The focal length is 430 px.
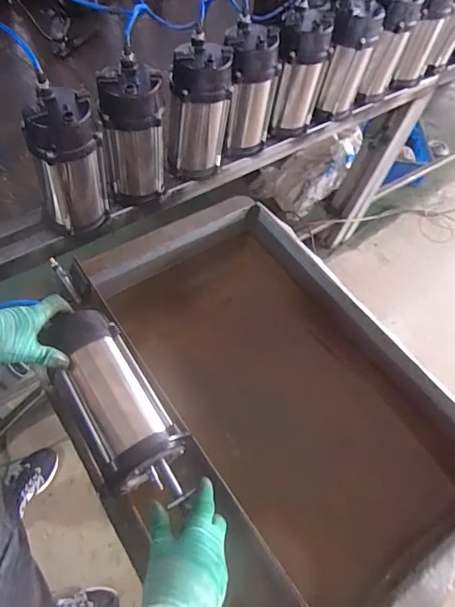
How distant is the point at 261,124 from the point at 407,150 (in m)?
1.395

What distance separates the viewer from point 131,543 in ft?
1.901

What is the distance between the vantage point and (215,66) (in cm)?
79.0

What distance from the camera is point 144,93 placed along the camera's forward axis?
72.0cm

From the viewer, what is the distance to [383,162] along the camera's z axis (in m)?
1.623

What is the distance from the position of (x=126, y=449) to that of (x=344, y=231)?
157.0 centimetres

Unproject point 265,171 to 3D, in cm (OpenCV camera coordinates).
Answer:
(16.5, -61.3, 203.1)

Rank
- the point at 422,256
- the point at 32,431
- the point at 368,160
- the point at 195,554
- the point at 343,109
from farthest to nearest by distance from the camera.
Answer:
the point at 422,256 → the point at 368,160 → the point at 32,431 → the point at 343,109 → the point at 195,554

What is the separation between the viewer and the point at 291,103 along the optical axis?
3.463 ft

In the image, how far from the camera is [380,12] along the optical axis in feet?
3.198

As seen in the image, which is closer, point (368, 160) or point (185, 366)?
point (185, 366)

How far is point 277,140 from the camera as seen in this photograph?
1093mm

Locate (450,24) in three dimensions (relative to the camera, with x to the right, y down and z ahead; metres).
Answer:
(0.569, -0.725, 1.180)

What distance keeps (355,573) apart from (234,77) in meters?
0.946

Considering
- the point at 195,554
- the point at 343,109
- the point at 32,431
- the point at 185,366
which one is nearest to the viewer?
the point at 195,554

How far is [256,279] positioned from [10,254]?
52.1 cm

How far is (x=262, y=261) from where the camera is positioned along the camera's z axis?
0.995 m

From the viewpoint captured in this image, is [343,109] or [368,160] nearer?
[343,109]

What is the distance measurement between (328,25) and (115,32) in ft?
2.228

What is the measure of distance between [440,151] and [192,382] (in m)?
2.229

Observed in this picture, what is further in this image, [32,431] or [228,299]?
[32,431]

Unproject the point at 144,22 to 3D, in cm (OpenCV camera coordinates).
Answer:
(-26.7, -88.6, 133.2)

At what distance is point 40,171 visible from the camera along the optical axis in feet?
2.535
